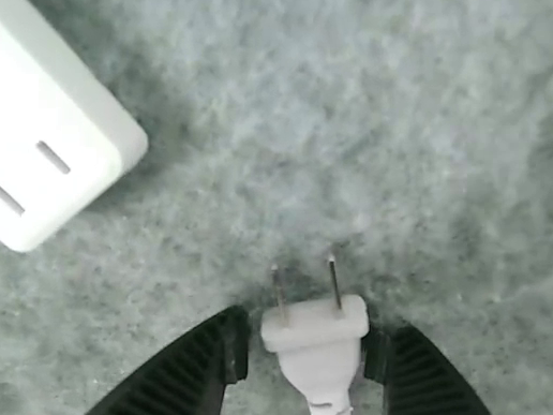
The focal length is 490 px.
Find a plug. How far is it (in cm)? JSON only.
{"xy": [314, 336], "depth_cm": 11.5}
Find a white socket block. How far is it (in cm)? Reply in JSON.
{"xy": [23, 128], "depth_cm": 8.9}
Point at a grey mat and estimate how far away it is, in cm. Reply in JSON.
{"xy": [471, 150], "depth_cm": 10.4}
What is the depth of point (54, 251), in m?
0.115
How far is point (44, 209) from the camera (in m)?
0.095
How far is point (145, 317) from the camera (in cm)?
12.3
